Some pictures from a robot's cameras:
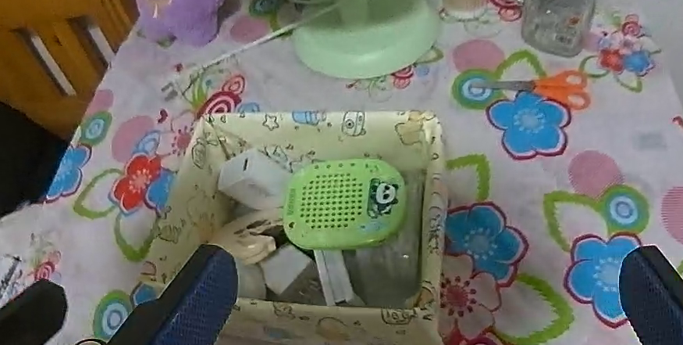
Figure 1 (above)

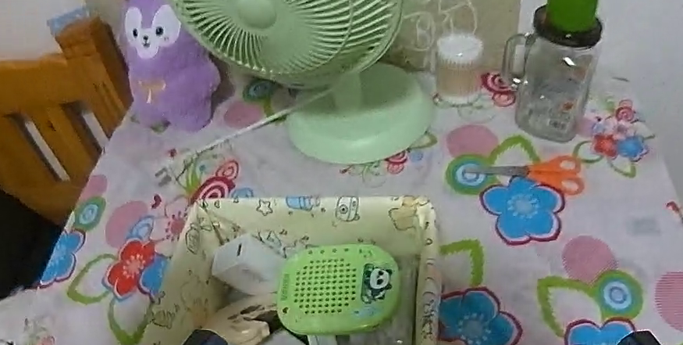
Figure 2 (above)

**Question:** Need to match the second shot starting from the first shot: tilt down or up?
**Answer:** up

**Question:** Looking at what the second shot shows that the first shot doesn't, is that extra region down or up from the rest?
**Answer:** up

